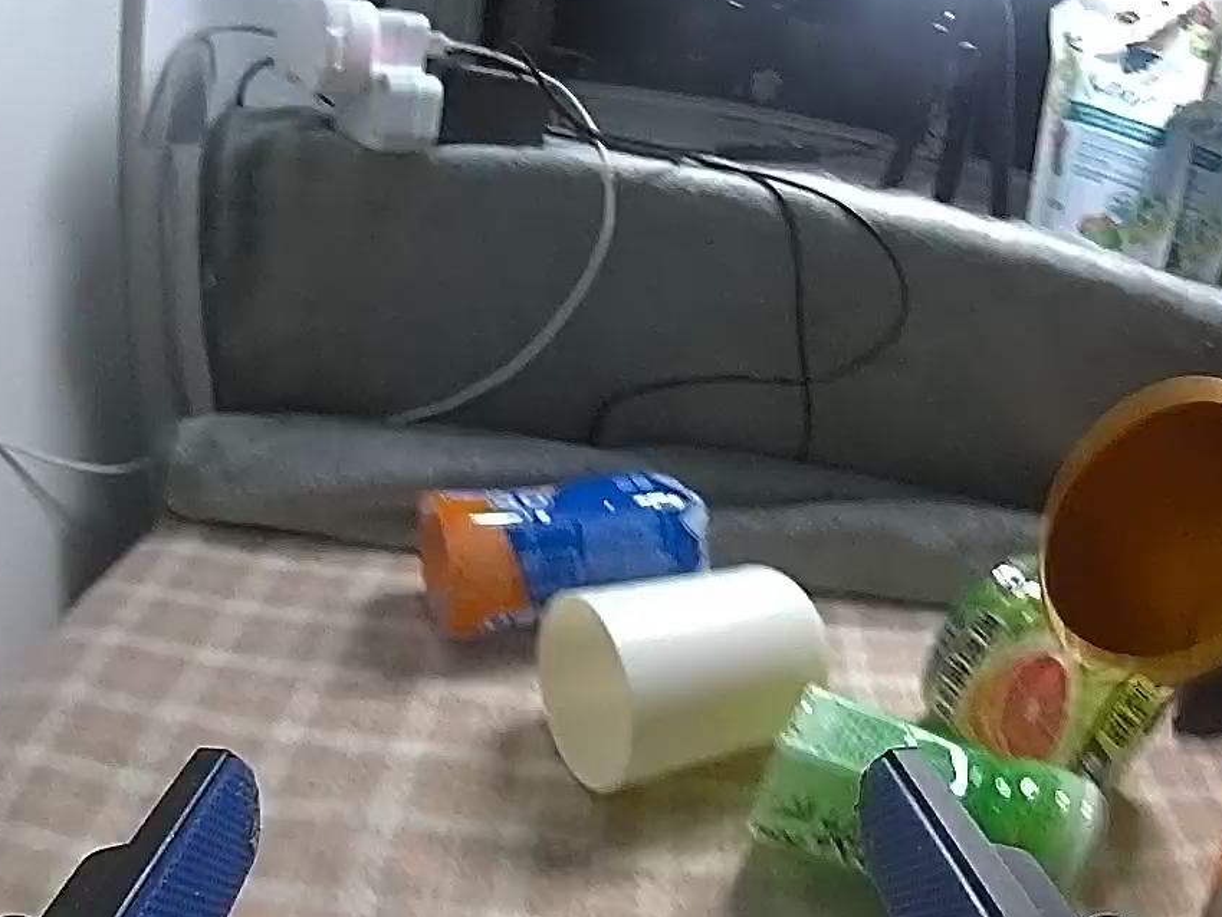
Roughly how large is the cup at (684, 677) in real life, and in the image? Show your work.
True span ~ 10.9 cm
Opposite edges: (544, 698), (827, 657)
Span in the image = sqrt((827 - 544)**2 + (698 - 657)**2) = 286 px
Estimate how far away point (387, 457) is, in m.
0.441
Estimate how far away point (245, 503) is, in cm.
43.4
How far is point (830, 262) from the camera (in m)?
0.418
